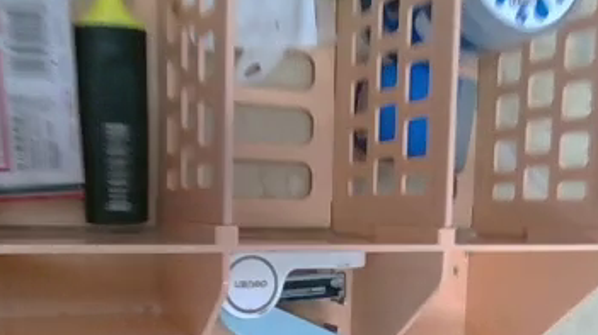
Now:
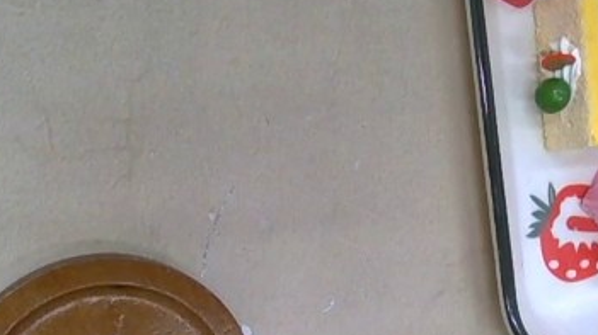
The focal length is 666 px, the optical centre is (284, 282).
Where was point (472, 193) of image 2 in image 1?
out of view
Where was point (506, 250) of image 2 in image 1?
out of view
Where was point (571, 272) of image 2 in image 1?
out of view
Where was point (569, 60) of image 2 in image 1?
out of view
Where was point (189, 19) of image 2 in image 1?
out of view
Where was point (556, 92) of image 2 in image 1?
out of view
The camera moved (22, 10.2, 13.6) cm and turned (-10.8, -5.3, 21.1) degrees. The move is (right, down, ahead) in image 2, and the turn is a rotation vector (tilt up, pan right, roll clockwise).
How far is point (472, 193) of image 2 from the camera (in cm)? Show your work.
In image 1: out of view, so can't triangulate
Estimated depth ≈ 29.0 cm
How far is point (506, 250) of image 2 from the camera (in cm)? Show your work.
In image 1: out of view, so can't triangulate
Estimated depth ≈ 28.7 cm
